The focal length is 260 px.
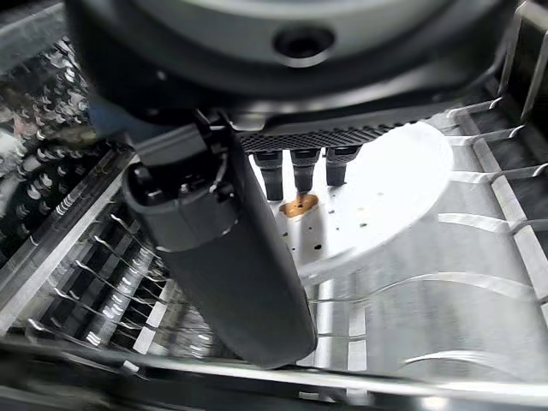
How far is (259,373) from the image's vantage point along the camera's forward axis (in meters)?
0.13

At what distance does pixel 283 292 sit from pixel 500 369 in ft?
0.52

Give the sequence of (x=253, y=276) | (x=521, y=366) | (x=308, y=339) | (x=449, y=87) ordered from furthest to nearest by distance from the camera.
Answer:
1. (x=521, y=366)
2. (x=308, y=339)
3. (x=253, y=276)
4. (x=449, y=87)

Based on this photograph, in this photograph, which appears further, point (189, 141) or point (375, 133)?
point (375, 133)

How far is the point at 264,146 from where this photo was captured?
8.1cm

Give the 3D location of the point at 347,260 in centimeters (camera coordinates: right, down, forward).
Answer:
(3.6, 2.3, 12.8)

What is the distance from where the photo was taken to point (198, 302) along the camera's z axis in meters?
0.07

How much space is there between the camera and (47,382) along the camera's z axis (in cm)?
14.2

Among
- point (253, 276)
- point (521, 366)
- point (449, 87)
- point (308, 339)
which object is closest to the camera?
point (449, 87)

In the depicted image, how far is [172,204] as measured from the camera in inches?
2.18

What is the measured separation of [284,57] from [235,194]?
0.03 m

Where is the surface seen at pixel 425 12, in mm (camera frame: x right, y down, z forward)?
(24, -32, 41)

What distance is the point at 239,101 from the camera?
2.05 inches

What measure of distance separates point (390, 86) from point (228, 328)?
77 mm

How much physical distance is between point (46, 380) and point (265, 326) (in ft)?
0.48

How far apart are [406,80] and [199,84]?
0.128ft

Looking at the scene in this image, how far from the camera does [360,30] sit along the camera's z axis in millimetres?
44

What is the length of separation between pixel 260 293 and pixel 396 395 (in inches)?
3.55

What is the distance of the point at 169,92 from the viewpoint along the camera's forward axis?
0.163ft

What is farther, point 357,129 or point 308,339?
point 308,339

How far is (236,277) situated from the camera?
0.226 feet

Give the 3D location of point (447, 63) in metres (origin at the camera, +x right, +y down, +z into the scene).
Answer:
(0.030, -0.026, 0.046)
